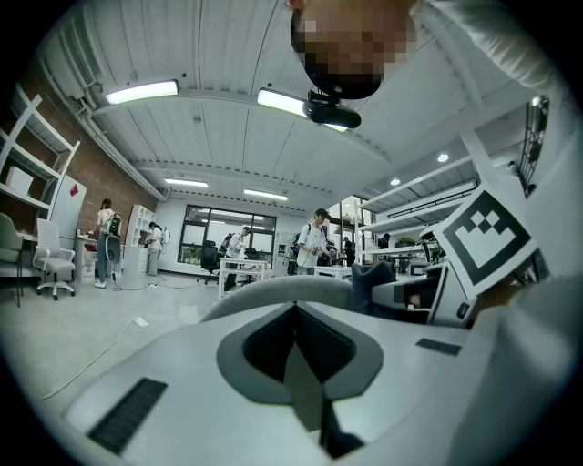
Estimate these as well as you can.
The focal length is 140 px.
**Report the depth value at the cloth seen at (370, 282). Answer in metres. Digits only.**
0.2

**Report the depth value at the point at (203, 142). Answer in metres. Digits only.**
2.1

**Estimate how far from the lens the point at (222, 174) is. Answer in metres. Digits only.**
3.0

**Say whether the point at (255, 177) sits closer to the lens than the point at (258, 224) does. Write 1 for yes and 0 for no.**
1

